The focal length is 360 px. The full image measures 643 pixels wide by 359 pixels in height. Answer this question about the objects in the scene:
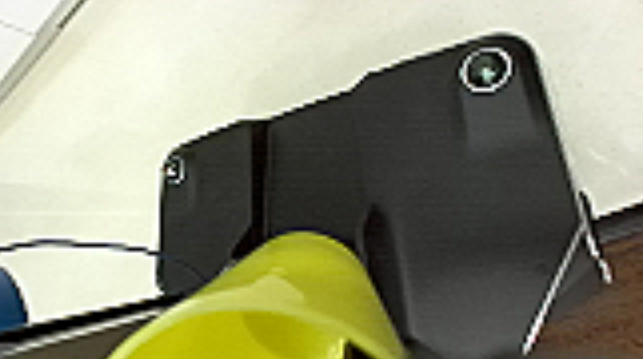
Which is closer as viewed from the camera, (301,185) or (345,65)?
(301,185)

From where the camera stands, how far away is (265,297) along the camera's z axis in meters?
0.113

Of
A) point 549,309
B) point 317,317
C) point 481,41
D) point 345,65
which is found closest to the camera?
point 317,317

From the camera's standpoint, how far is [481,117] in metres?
0.431

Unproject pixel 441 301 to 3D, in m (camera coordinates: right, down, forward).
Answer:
(0.136, 0.139, 0.408)

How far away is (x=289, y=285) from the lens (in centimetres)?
13.6

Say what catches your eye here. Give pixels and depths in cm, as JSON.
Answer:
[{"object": "yellow-green cup", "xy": [273, 309], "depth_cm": 10.7}]

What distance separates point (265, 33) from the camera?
0.869 metres

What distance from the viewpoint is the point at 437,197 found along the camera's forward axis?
43.5 cm

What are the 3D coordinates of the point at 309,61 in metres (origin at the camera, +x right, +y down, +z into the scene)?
(-0.028, -0.280, 0.859)

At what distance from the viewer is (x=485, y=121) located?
0.429 m

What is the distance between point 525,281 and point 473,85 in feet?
0.758

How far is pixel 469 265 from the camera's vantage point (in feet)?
1.326

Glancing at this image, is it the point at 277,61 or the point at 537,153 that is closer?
the point at 537,153

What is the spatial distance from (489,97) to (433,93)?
0.067 meters

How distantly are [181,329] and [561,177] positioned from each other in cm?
39.6

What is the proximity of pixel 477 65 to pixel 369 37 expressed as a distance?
1.302 ft

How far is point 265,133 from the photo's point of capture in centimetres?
64.8
